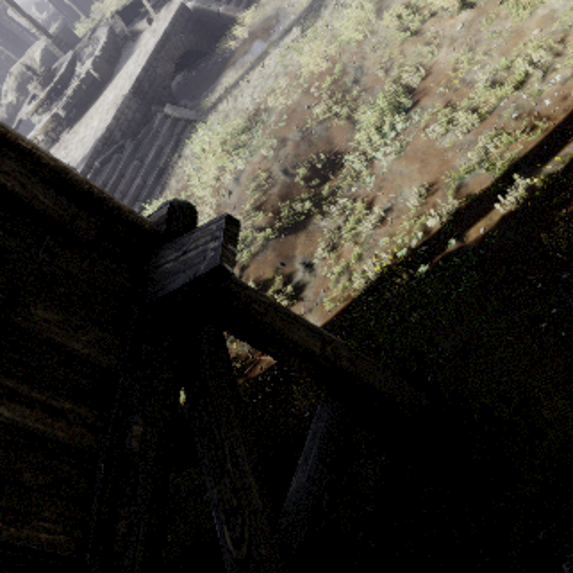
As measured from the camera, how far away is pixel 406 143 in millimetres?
10096

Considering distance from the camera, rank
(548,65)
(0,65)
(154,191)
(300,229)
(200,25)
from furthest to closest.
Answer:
(0,65) → (200,25) → (154,191) → (300,229) → (548,65)

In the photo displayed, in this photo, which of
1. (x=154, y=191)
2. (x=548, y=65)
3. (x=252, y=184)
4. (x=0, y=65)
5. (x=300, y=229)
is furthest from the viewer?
(x=0, y=65)

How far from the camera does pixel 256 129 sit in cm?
1288

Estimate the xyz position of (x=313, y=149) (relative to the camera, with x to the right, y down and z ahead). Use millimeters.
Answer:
(529, -2876, 11693)

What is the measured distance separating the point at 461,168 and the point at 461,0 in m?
4.46

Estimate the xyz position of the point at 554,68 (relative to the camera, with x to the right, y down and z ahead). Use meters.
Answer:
(3.81, -3.15, 8.27)

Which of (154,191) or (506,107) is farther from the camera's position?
(154,191)

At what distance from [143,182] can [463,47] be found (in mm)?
8510

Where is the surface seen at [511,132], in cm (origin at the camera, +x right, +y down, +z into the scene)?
(320, -223, 830)

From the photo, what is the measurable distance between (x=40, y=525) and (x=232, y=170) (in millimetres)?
10709

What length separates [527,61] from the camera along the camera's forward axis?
8801 millimetres

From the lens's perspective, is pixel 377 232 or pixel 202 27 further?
pixel 202 27

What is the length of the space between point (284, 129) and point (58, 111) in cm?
971

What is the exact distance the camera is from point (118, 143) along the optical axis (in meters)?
15.5

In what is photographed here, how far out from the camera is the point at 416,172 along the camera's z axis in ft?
30.8

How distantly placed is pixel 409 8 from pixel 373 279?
6288 mm

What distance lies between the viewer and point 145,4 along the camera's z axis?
18.6 m

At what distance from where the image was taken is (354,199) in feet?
33.6

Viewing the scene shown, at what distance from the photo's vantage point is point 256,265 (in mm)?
10321

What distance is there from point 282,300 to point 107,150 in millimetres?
8423

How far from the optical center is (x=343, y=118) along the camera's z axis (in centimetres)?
1171

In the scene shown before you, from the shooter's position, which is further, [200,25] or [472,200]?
[200,25]
